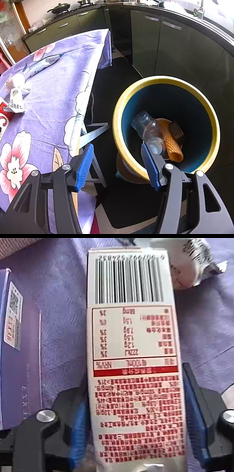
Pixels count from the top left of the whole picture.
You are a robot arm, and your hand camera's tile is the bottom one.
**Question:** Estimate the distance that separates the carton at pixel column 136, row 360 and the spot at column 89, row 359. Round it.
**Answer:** It's about 2 centimeters.

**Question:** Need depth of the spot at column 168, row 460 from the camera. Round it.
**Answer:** About 9 centimeters.

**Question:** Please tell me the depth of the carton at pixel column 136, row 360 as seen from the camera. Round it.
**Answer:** It's 9 centimeters away.

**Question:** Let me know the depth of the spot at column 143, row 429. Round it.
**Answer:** Around 9 centimeters.

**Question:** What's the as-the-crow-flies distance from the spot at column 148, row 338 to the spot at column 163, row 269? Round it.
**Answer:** Roughly 3 centimeters in a straight line.

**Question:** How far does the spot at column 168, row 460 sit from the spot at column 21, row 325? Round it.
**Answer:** 9 centimeters

